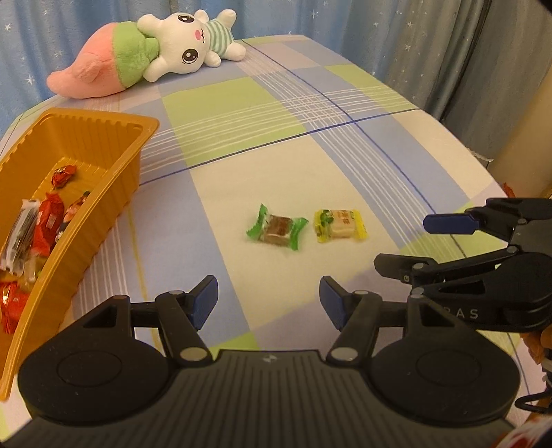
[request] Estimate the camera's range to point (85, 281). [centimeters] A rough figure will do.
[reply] Estimated at 18 cm.
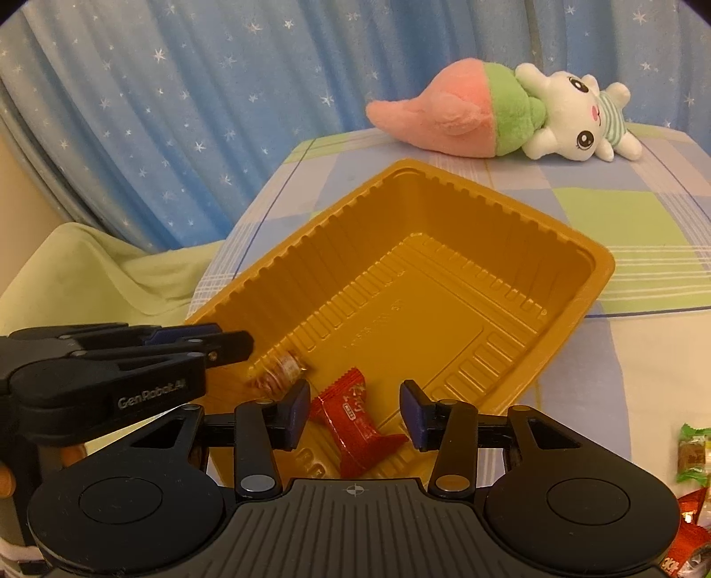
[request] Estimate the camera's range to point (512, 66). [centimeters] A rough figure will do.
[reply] Estimated at 39 cm.
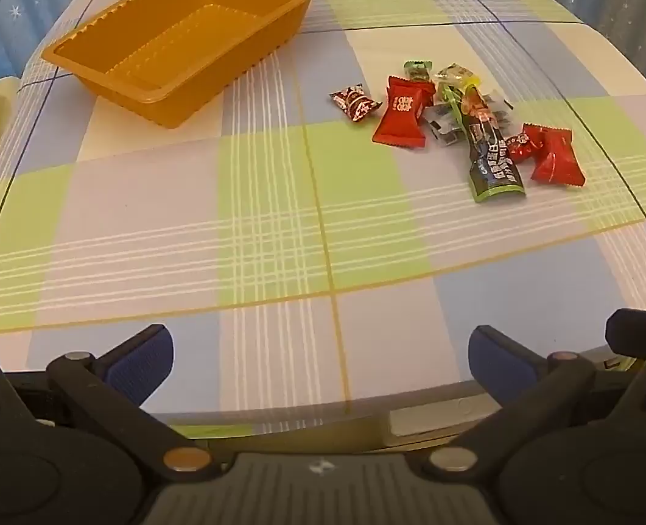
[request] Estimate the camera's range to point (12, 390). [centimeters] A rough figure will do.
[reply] Estimated at 7 cm.
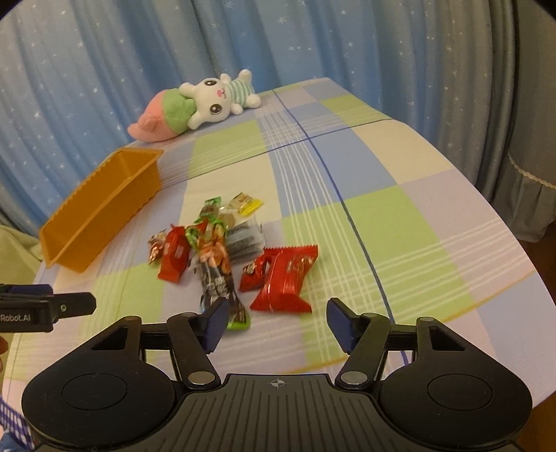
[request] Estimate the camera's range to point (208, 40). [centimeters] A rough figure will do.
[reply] Estimated at 59 cm.
